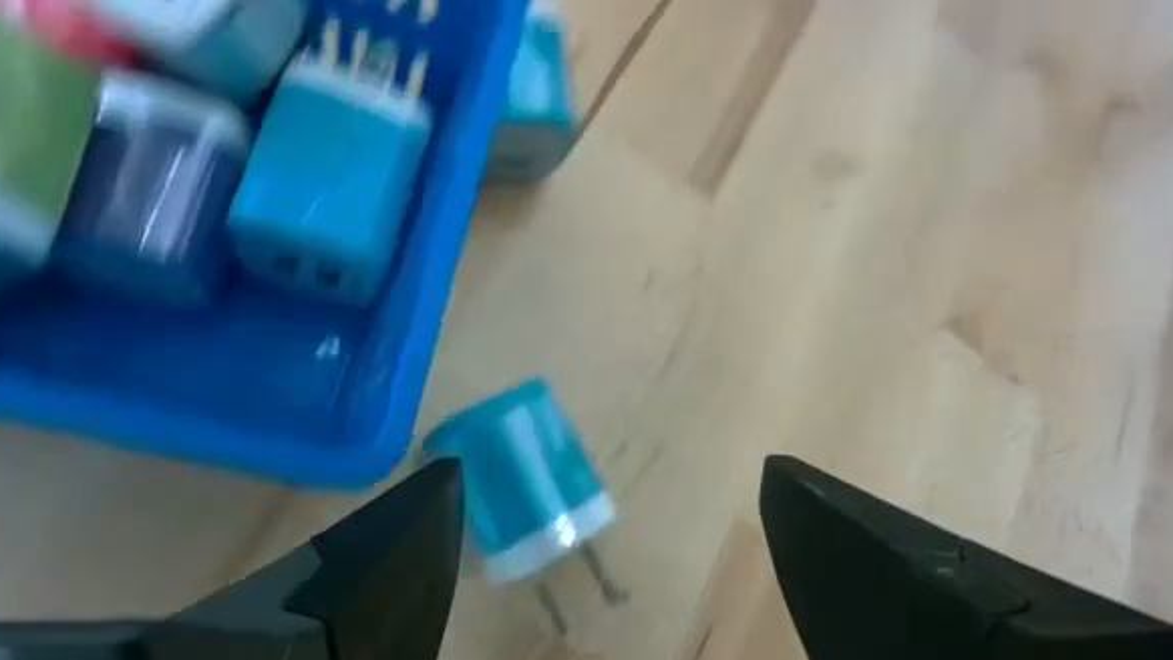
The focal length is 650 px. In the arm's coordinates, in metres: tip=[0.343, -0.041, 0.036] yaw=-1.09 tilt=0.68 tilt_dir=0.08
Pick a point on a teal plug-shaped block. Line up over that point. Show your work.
Teal plug-shaped block: pixel (510, 479)
Where the gripper would land: (568, 493)
Error right in the picture ≈ -0.012 m
Error up in the picture ≈ 0.003 m
Picture right, in the arm's axes = (cos(yaw), sin(yaw)) = (cos(-1.09), sin(-1.09)) = (0.462, -0.887)
Picture up, in the arm's axes = (-sin(yaw), cos(yaw)) = (0.887, 0.462)
Move = error right × picture right + error up × picture up = -0.012 × (0.462, -0.887) + 0.003 × (0.887, 0.462) = (-0.003, 0.012) m
Goal = tip + move = (0.343, -0.041) + (-0.003, 0.012) = (0.340, -0.029) m
Length of the move = √((-0.003)² + 0.012²) = 0.012 m
Lined up to begin with (within 0.02 m)? 0.012 < 0.02, so yes
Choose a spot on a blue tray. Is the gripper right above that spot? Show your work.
Blue tray: pixel (252, 393)
Where the gripper would land: (568, 493)
Error right in the picture ≈ -0.066 m
Error up in the picture ≈ 0.023 m
Picture right, in the arm's axes = (cos(yaw), sin(yaw)) = (cos(-1.09), sin(-1.09)) = (0.462, -0.887)
Picture up, in the arm's axes = (-sin(yaw), cos(yaw)) = (0.887, 0.462)
Move = error right × picture right + error up × picture up = -0.066 × (0.462, -0.887) + 0.023 × (0.887, 0.462) = (-0.010, 0.069) m
Goal = tip + move = (0.343, -0.041) + (-0.010, 0.069) = (0.333, 0.028) m
Length of the move = √((-0.010)² + 0.069²) = 0.070 m
Lined up (within 0.02 m)? 0.070 ≥ 0.02, so no
